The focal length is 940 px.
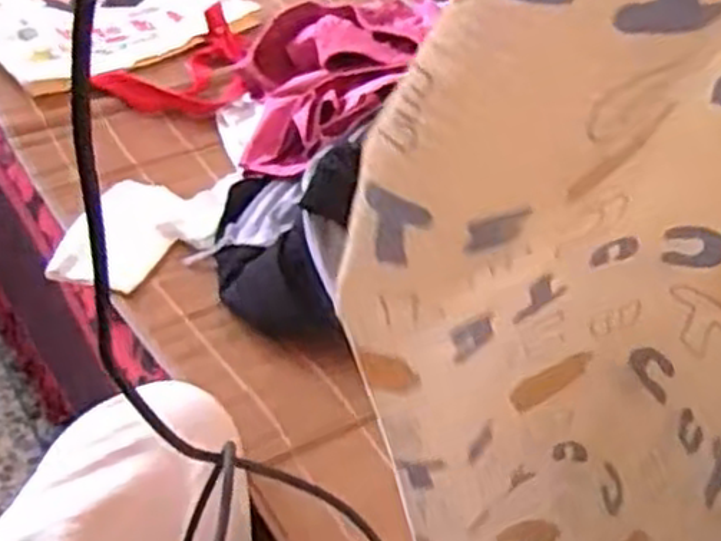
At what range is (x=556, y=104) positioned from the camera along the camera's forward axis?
0.185m

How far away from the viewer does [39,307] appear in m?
1.195

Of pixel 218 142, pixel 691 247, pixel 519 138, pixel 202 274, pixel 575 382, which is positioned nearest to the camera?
pixel 519 138

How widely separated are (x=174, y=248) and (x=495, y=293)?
65.4 cm

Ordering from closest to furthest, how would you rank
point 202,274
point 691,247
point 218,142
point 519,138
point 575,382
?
point 519,138
point 691,247
point 575,382
point 202,274
point 218,142

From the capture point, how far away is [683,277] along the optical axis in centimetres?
30.0

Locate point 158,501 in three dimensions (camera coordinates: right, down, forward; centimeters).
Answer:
(-12.8, 14.4, 60.6)

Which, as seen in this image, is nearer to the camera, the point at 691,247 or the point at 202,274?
the point at 691,247

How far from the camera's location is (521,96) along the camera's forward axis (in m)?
0.185

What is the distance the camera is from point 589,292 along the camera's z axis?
30.2 cm

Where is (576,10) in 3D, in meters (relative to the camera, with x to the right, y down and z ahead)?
(0.040, -0.048, 0.170)

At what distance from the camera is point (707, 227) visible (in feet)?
0.905

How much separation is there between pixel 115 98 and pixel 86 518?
583mm

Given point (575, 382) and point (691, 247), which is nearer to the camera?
point (691, 247)

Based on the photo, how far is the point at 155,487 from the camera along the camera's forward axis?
0.603 m

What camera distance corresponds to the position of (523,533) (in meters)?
0.461

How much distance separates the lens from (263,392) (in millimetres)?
759

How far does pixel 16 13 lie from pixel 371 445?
689mm

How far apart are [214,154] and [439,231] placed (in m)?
0.812

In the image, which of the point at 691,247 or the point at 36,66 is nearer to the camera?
the point at 691,247

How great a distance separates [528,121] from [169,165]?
83.4cm

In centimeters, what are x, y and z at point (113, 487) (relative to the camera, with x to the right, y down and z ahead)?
(-15.3, 13.3, 59.6)

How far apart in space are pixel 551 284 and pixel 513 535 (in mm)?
214
